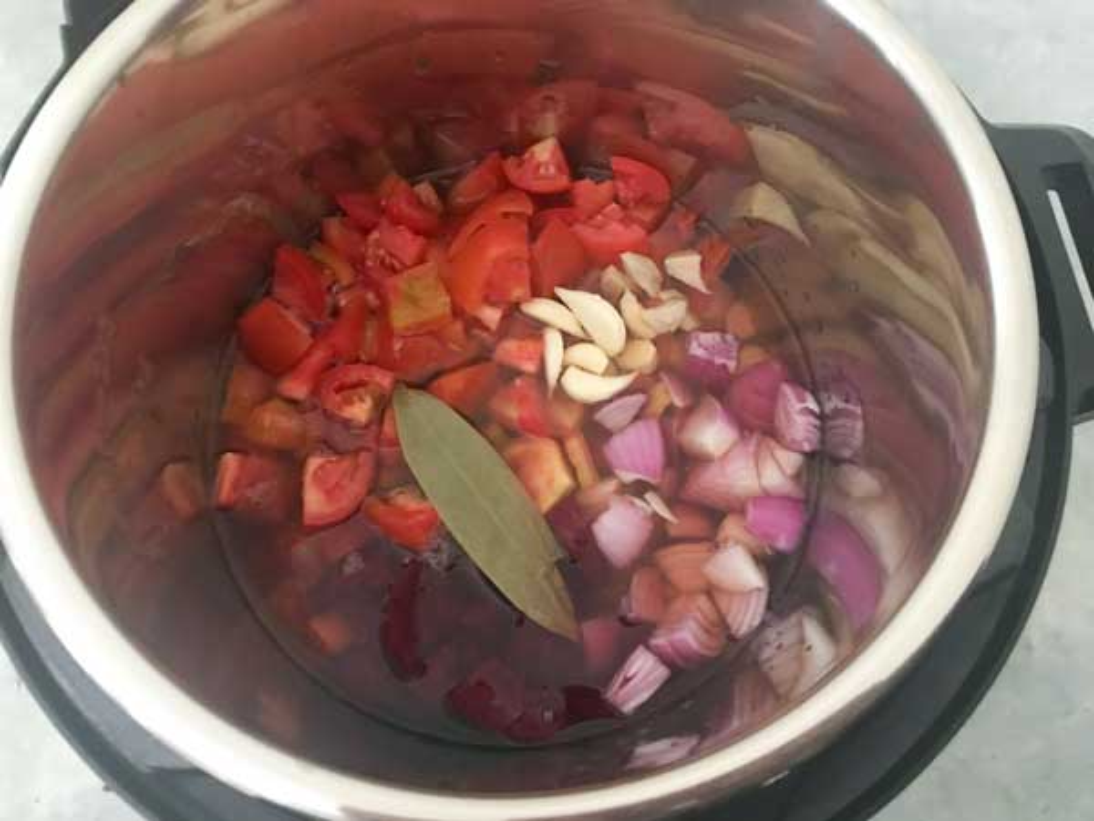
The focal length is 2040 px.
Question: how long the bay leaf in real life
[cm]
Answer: 9.8

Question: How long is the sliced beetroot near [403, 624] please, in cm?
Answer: 3.7

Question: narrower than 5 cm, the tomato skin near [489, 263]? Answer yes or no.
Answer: yes

